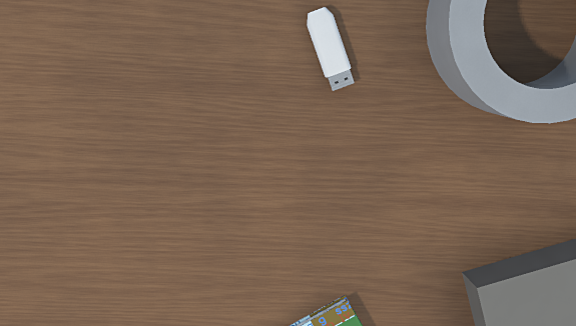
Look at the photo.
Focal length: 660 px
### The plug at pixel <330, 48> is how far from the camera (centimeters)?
39.6

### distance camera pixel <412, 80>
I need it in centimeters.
41.1

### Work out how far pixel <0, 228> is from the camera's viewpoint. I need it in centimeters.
41.4

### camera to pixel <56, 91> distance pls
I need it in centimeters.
40.1

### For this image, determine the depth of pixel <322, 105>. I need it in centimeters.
41.1

